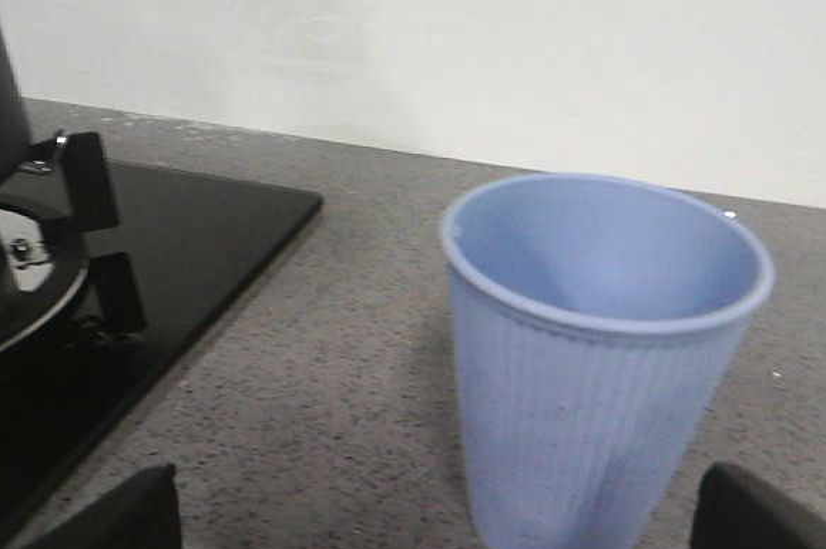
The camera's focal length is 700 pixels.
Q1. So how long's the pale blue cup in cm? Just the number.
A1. 10.8

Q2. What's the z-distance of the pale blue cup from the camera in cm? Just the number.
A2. 15.3

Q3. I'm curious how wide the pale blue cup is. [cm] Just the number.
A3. 7.1

